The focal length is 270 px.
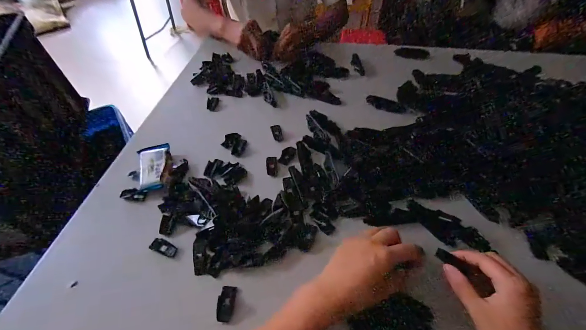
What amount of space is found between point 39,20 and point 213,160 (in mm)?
2566

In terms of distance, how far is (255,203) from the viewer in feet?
1.359

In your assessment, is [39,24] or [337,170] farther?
[39,24]

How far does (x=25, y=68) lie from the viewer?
68.2 cm

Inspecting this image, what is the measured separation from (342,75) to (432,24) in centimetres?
22.8

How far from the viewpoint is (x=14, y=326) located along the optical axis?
0.323 m

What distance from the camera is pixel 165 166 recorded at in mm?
451

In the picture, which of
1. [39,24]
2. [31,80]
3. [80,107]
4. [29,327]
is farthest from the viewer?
[39,24]

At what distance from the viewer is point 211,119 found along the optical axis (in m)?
0.548

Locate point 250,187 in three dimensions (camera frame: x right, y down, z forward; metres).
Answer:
(-0.070, 0.037, 0.436)

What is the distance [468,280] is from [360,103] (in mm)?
378

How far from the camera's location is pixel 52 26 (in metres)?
2.046

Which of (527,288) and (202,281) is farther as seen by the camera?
(202,281)

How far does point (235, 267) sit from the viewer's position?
0.362 metres

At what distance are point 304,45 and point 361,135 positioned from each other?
310 mm

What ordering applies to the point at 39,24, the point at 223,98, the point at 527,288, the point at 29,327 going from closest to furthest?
the point at 527,288, the point at 29,327, the point at 223,98, the point at 39,24

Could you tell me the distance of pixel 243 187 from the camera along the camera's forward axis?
43.5cm

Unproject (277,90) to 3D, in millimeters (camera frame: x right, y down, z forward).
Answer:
(-35, -165, 598)

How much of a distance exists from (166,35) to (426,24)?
5.984 ft

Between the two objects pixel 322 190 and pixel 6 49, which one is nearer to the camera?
pixel 322 190

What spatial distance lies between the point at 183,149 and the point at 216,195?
12.7cm

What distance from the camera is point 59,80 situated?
78.8cm

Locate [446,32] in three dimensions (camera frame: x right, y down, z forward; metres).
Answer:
(0.338, -0.290, 0.606)
